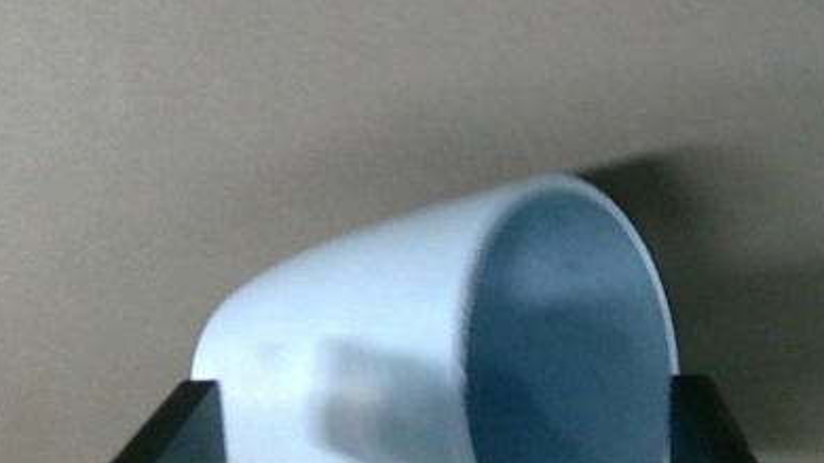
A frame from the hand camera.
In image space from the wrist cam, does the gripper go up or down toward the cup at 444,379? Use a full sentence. As shown by the wrist cam, the gripper reaches the cup at 444,379 in aim by moving up.
